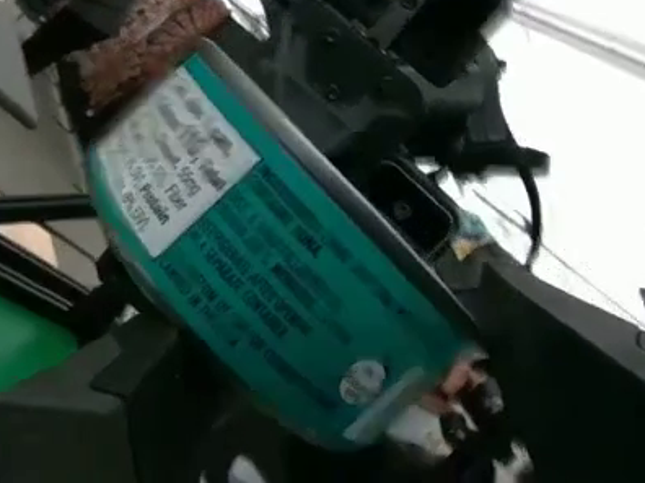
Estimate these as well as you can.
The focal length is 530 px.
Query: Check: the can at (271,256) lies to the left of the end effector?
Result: yes
